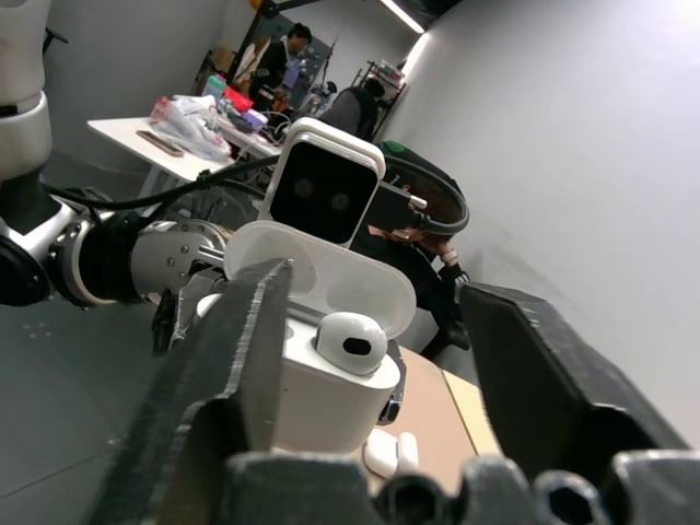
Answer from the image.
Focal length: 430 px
**The spot at pixel column 200, row 149 — depth? Tell me briefly.**
The camera is separated from the spot at pixel column 200, row 149 by 1586 mm.

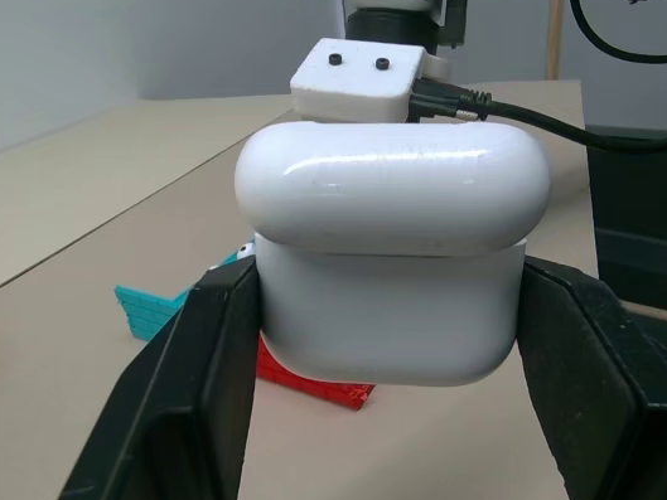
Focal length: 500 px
**The spot at pixel column 531, row 286 — depth? Tell me briefly.**
The camera is separated from the spot at pixel column 531, row 286 by 89 mm.

